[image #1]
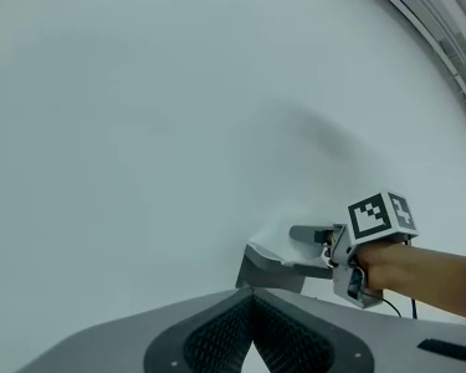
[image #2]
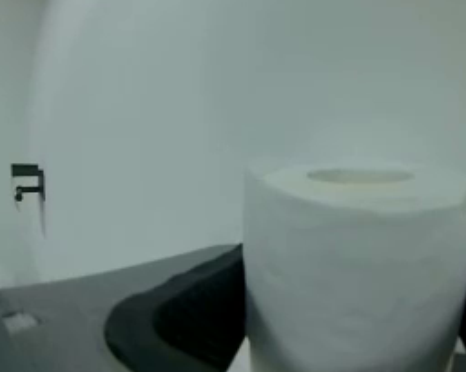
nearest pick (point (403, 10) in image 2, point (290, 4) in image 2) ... point (403, 10) in image 2
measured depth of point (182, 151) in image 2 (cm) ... 26.3
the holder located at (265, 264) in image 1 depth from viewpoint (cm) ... 33.0
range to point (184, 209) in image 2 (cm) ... 26.9
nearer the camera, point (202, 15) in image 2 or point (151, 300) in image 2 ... point (151, 300) in image 2
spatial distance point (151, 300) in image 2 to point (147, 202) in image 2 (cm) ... 26.7
